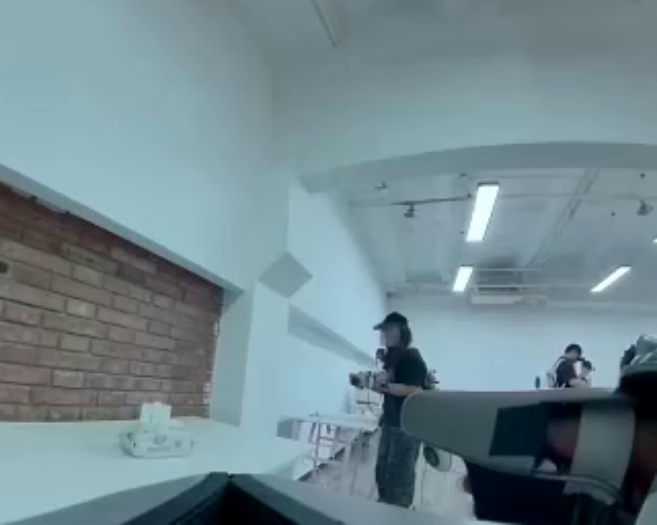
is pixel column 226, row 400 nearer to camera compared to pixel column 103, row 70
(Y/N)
N
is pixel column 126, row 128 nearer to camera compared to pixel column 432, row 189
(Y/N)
Y
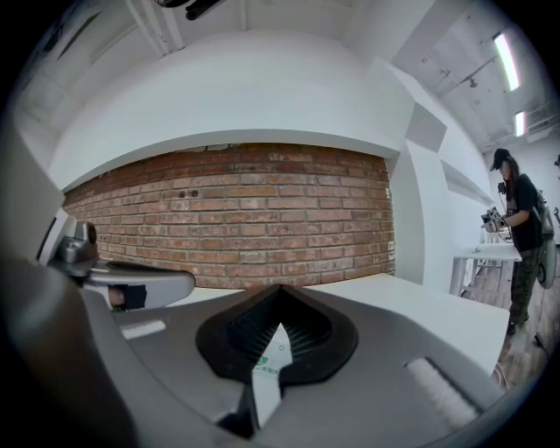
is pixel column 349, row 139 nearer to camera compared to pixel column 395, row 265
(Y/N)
Y
